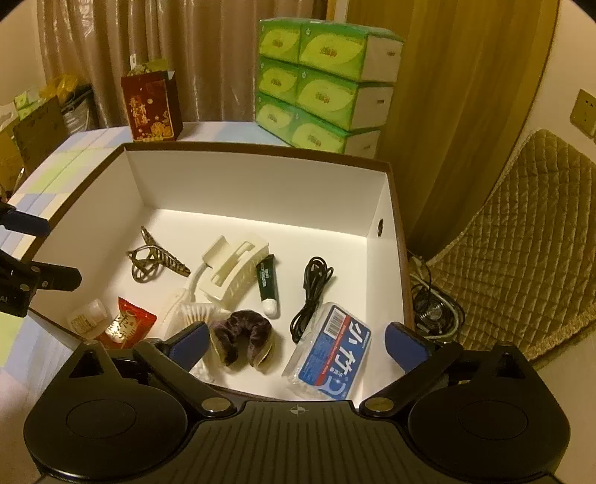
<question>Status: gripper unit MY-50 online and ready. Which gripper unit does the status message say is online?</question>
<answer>MY-50</answer>
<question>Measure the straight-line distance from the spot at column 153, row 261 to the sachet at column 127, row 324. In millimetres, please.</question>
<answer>Straight line: 99 millimeters.</answer>
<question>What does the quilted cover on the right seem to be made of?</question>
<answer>It seems to be made of padded fabric.</answer>
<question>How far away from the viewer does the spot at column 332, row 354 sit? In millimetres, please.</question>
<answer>Its depth is about 218 millimeters.</answer>
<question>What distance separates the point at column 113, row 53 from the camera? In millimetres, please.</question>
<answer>Around 955 millimeters.</answer>
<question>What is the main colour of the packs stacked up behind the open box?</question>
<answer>Bright green</answer>
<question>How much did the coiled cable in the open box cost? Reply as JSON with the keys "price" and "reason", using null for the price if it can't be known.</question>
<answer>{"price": null, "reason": "The photo doesn't show what the cable cost."}</answer>
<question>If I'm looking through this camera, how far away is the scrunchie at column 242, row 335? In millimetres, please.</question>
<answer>I'd say 243 millimeters.</answer>
